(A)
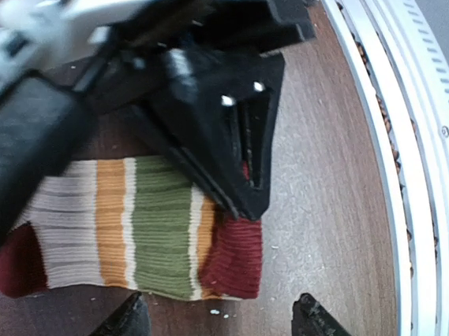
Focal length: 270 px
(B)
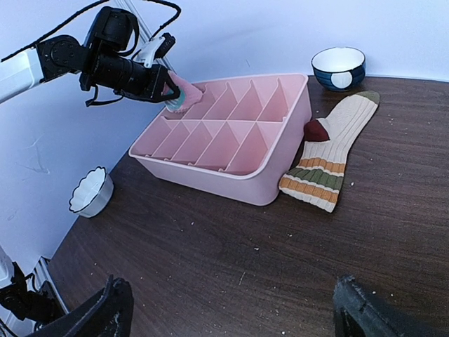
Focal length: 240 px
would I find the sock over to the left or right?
Right

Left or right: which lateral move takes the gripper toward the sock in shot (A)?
Left

